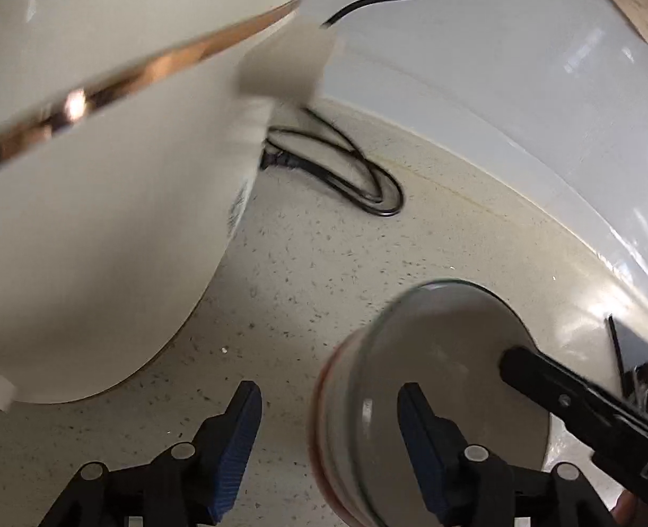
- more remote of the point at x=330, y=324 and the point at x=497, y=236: The point at x=497, y=236.
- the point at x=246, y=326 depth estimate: 204 millimetres.
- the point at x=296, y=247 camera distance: 251 millimetres.
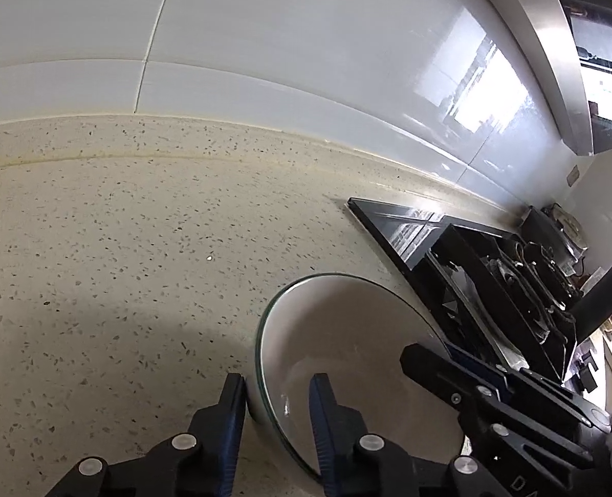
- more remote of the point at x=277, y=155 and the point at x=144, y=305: The point at x=277, y=155.
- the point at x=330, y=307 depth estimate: 144 millimetres.
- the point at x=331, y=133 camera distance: 383 millimetres.
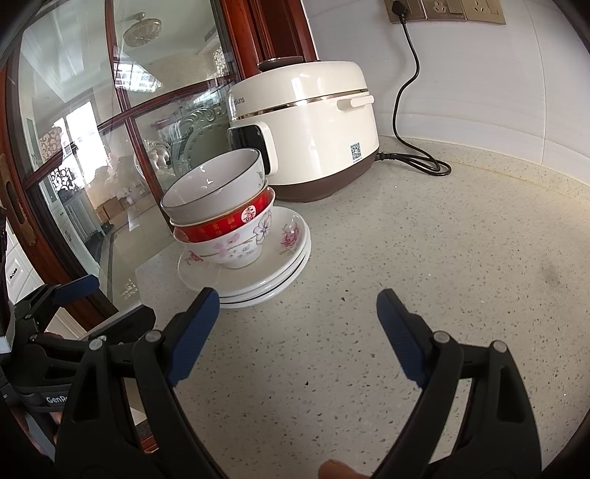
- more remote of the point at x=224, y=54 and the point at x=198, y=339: The point at x=224, y=54.
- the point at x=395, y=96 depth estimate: 411 millimetres.
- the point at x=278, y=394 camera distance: 138 millimetres.
